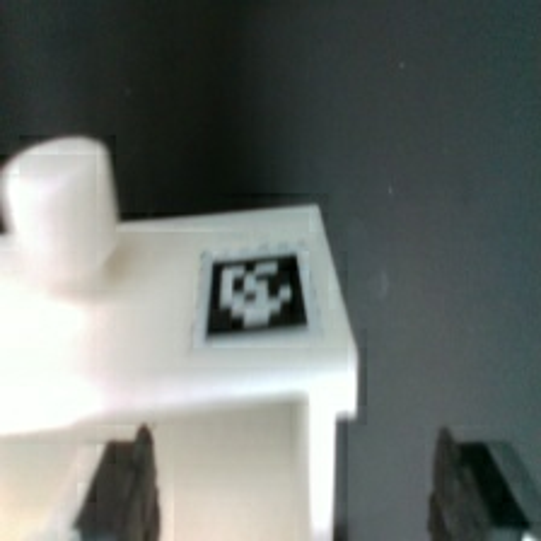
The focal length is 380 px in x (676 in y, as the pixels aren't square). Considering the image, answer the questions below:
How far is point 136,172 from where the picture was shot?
5.42 inches

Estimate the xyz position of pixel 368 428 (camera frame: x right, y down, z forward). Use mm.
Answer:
(43, 42, 176)

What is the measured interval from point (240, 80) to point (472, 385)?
128 mm

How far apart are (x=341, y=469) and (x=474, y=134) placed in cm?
10.1

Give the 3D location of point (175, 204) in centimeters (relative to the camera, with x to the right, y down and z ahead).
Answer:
(-3.7, -1.3, 14.2)

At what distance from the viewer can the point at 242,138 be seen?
13.7 centimetres

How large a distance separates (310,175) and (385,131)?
28 mm

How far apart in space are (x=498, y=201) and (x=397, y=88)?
0.167 ft

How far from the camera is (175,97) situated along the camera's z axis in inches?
5.17

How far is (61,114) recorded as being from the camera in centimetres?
13.1

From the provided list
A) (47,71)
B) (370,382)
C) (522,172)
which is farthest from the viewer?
(370,382)

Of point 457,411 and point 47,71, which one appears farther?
point 457,411

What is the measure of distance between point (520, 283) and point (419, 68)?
0.07 meters

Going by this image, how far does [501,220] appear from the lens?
0.15 metres

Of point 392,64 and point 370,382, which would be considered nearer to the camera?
point 392,64

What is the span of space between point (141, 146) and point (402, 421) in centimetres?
13.0

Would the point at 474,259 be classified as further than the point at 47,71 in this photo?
Yes

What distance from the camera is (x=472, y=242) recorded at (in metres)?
0.15

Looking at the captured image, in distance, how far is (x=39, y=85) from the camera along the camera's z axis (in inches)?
5.03

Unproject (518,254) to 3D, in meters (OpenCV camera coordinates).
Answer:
(0.099, -0.003, 0.156)

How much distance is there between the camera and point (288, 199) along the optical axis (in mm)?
144

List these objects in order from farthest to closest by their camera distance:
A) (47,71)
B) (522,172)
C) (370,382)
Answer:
(370,382) > (522,172) > (47,71)

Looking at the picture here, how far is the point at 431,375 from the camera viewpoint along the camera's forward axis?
17.0 cm
